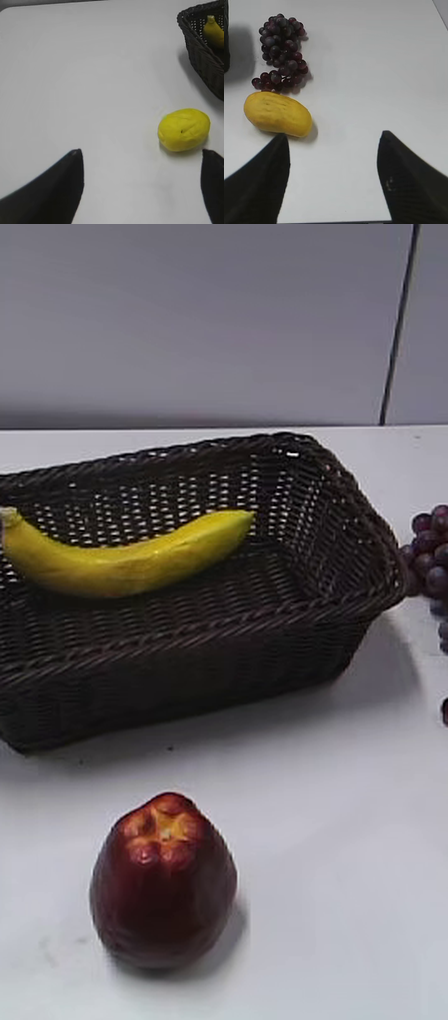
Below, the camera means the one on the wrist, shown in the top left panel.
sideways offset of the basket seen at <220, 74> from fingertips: Right by 4.8 inches
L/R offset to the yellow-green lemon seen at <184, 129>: Right by 2.5 inches
